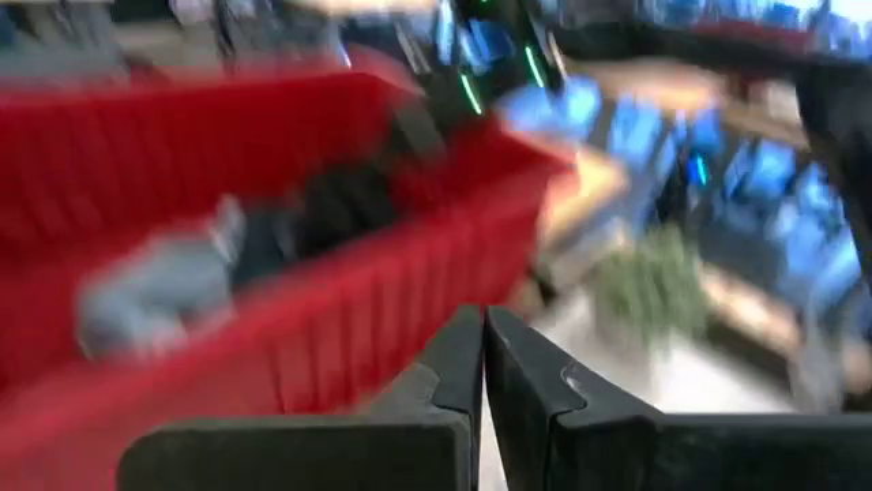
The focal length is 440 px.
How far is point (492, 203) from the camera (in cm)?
39.9
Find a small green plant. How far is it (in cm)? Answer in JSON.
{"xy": [649, 298], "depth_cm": 51.0}
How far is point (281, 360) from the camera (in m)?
0.31
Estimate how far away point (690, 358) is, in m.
0.58
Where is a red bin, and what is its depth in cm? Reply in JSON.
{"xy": [126, 157], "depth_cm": 52.8}
